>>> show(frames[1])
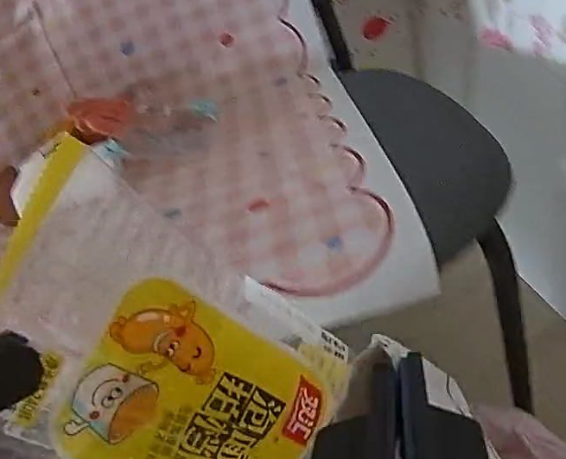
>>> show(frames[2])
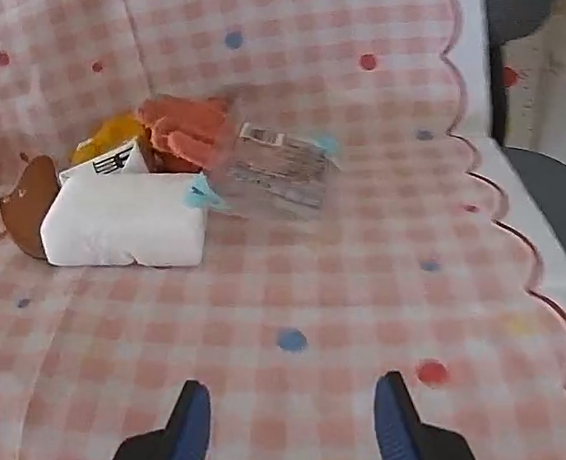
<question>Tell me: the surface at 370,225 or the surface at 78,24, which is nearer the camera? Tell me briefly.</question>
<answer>The closer one is the surface at 370,225.</answer>
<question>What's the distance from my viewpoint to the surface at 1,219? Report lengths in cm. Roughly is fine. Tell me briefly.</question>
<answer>Depth: 38cm.</answer>
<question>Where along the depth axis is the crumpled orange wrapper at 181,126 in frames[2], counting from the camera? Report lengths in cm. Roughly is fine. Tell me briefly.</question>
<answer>36cm or so.</answer>
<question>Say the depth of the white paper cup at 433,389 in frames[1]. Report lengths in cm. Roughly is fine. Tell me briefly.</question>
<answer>I'd say 10cm.</answer>
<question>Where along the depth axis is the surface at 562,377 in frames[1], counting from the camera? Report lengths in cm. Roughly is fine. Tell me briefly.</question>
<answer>Its depth is about 69cm.</answer>
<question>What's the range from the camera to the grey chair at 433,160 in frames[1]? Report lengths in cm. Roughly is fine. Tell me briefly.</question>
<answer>It's 36cm away.</answer>
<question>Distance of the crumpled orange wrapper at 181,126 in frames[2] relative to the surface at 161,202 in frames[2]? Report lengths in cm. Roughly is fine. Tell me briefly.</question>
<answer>~7cm</answer>
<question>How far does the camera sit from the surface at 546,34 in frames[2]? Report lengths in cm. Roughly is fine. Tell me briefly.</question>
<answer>Around 65cm.</answer>
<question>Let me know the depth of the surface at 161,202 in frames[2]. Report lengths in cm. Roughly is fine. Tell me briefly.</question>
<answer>Approximately 31cm.</answer>
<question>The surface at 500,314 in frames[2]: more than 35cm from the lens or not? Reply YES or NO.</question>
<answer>NO</answer>
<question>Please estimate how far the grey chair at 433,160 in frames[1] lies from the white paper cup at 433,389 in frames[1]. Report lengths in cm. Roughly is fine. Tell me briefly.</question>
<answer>~28cm</answer>
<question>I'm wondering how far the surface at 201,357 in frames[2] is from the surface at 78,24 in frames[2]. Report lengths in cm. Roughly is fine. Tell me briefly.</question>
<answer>They're about 32cm apart.</answer>
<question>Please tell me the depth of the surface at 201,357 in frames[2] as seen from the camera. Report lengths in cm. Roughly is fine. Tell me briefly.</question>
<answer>Somewhere near 25cm.</answer>
